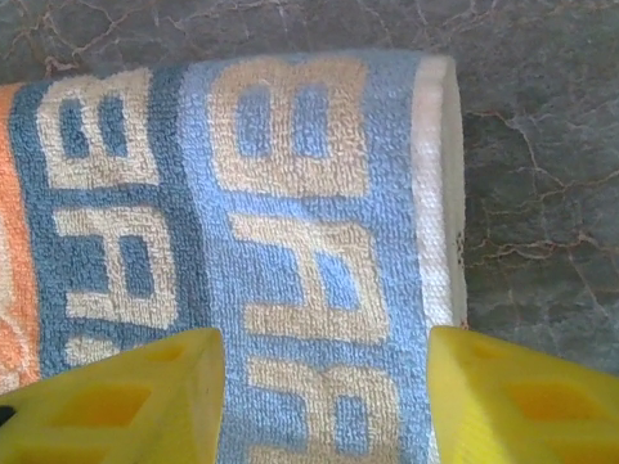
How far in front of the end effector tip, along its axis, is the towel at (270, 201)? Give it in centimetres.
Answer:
Approx. 4 cm.
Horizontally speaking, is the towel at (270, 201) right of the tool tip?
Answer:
No.
